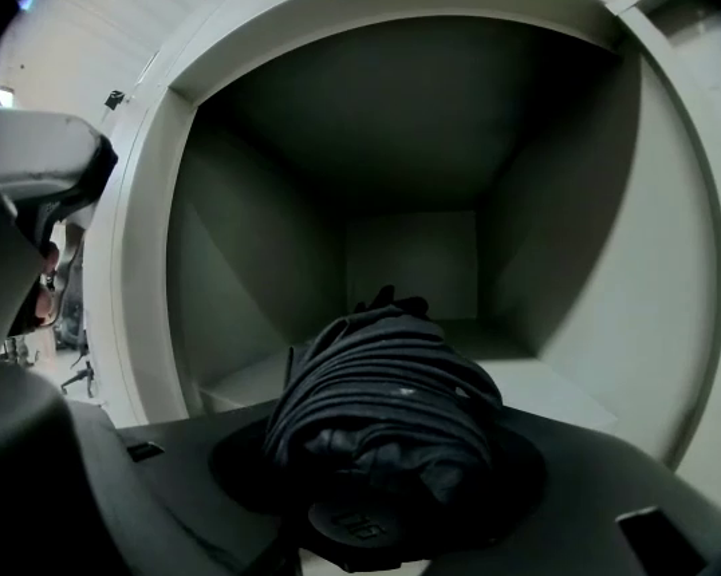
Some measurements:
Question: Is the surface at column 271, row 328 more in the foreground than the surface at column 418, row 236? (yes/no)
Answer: Yes

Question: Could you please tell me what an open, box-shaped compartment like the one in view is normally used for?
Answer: Storing things

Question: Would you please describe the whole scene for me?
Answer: A camera looks into an open, pale box-shaped compartment whose inside is mostly in shadow. A bundle of dark, folded material sits in front of it, above a dark gripper-like body. At the left edge, part of a light grey and black device and a bright room can be seen.

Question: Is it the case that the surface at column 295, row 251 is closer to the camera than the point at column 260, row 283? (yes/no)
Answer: No

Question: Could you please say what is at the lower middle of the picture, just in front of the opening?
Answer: A bundle of dark, folded material

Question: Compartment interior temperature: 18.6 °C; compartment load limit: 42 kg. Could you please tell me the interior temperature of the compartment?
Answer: 18.6 °C

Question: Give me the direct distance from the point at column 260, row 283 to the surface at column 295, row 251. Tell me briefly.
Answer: About 79mm apart.

